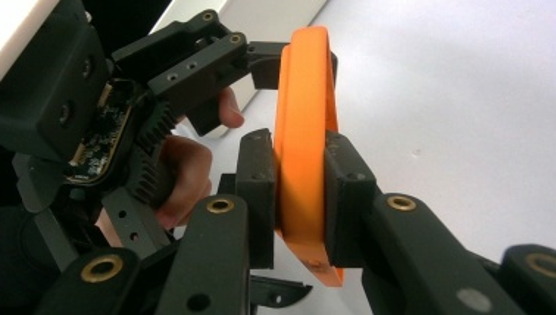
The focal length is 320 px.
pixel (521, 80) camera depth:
0.21 m.
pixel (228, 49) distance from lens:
0.15 m.
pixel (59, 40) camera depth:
0.12 m.
